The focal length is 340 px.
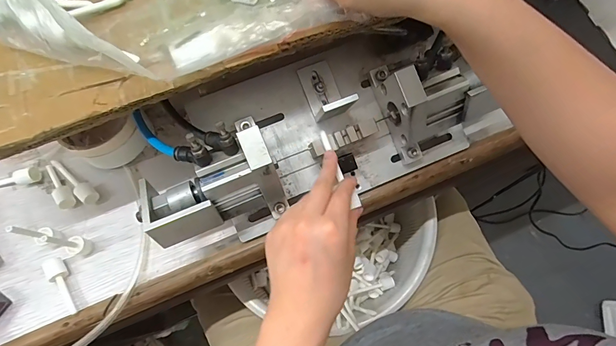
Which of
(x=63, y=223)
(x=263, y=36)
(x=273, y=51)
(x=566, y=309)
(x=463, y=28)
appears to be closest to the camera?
(x=463, y=28)

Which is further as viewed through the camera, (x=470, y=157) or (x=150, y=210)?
(x=470, y=157)

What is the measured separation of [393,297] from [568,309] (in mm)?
847

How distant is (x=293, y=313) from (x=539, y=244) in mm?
1069

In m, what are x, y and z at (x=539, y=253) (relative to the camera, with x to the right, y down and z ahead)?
(0.709, 0.247, 1.055)

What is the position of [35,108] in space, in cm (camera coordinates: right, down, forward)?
(-22.4, -5.3, 28.3)

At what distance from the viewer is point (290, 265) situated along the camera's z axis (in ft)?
0.85

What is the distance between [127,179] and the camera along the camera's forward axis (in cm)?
41.2

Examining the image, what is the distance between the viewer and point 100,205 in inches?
15.89

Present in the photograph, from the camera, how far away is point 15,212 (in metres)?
0.40

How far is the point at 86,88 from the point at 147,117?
156 mm

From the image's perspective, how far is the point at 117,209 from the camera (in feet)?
1.33

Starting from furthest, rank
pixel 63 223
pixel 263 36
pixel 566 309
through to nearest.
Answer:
pixel 566 309 → pixel 63 223 → pixel 263 36

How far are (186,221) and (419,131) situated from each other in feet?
0.79

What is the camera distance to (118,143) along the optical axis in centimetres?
38.8

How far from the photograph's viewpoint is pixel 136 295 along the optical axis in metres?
0.36

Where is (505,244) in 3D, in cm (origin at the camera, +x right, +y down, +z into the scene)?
(64.4, 23.2, 112.3)

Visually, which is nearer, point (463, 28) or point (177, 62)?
point (463, 28)

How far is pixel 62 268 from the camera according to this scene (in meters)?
0.37

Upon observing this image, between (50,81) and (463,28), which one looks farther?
(50,81)

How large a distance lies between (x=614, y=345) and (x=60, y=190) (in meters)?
0.51

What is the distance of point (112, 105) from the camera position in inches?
10.93

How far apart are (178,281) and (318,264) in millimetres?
192
